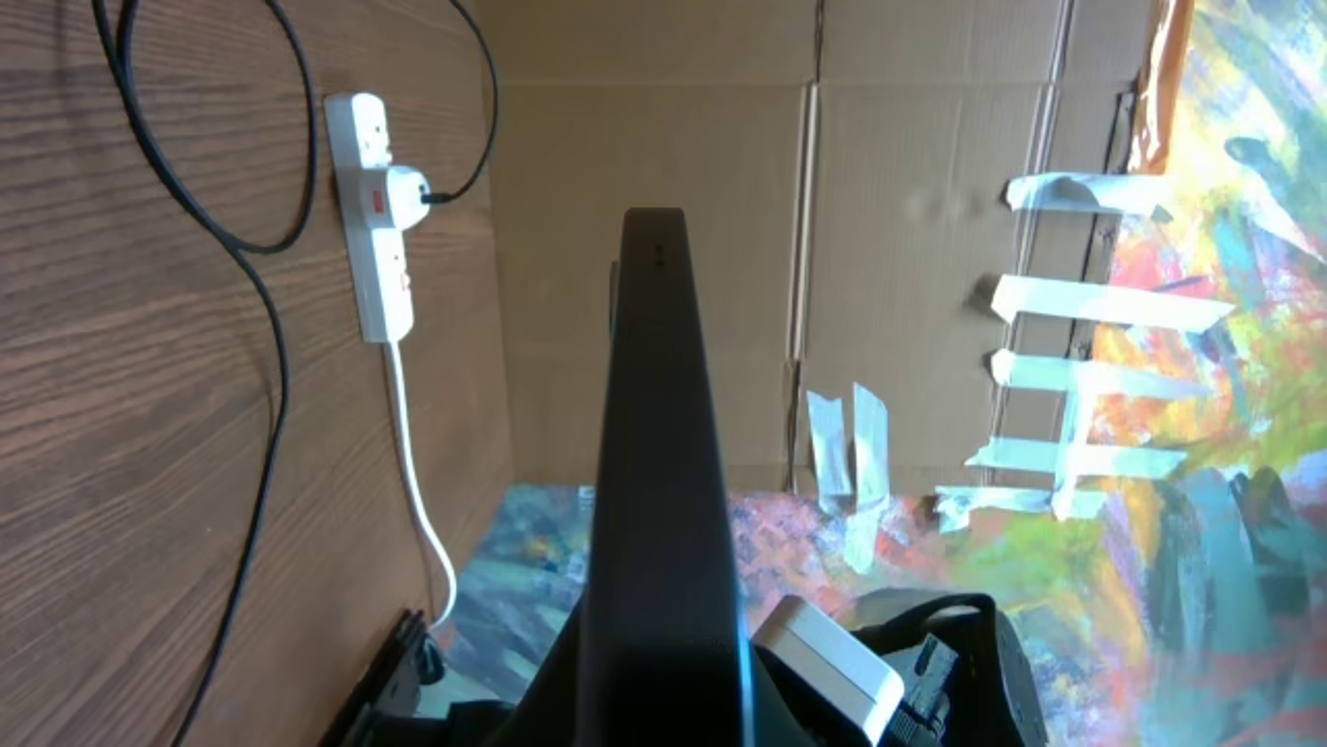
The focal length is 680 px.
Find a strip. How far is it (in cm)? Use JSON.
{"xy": [1112, 303], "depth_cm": 94.4}
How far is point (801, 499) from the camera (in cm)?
106.9
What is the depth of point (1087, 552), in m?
1.074
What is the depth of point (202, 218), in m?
0.395
